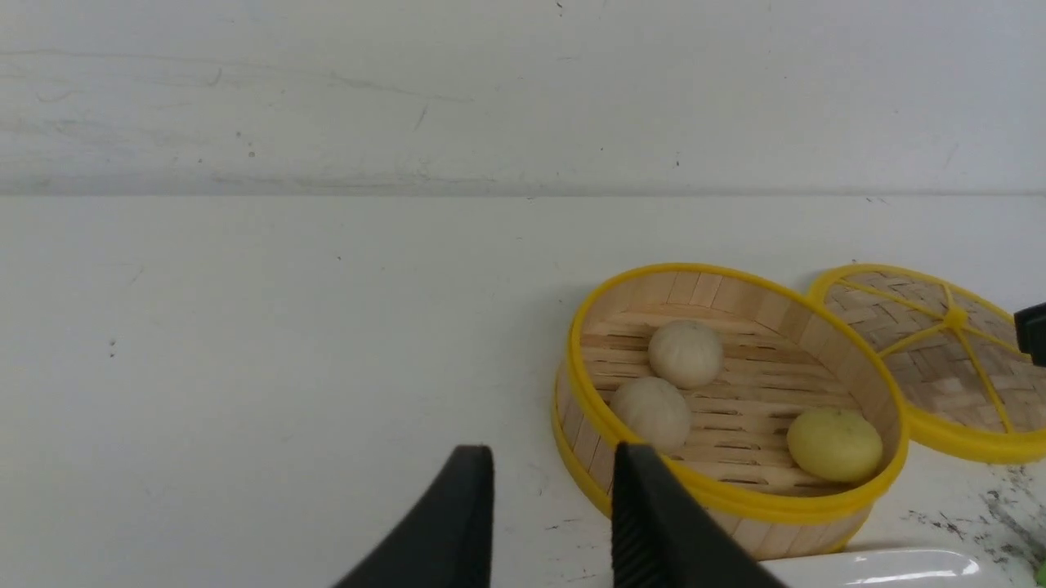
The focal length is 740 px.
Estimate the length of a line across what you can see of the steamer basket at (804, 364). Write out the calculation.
Actual span: about 21.4 cm
Edges: (565, 360), (904, 461)
Span in pixels = sqrt((904 - 565)^2 + (461 - 360)^2) = 354 px
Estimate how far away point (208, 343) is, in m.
0.521
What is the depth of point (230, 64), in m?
0.619
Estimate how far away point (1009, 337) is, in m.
0.632
